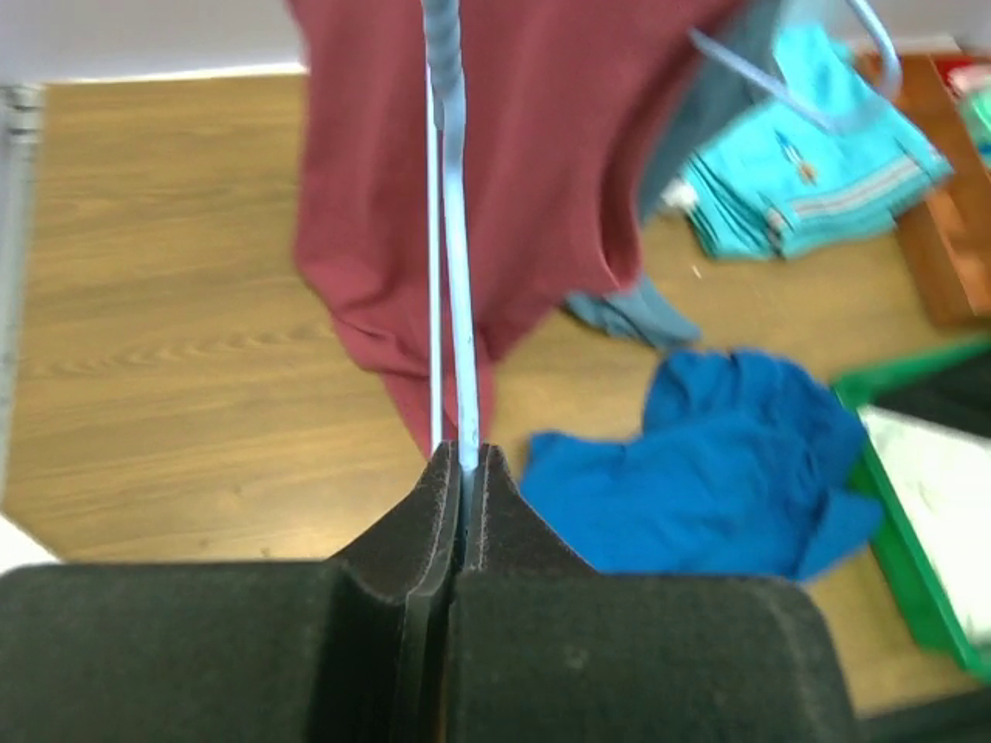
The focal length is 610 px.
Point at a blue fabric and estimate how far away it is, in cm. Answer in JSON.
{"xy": [728, 486], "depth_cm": 48.9}
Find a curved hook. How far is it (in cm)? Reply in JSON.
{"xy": [714, 50], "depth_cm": 24.1}
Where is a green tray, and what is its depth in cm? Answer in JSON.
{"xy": [914, 581], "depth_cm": 47.9}
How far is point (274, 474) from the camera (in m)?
0.492
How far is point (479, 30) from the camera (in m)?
0.318
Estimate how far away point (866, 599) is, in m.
0.509
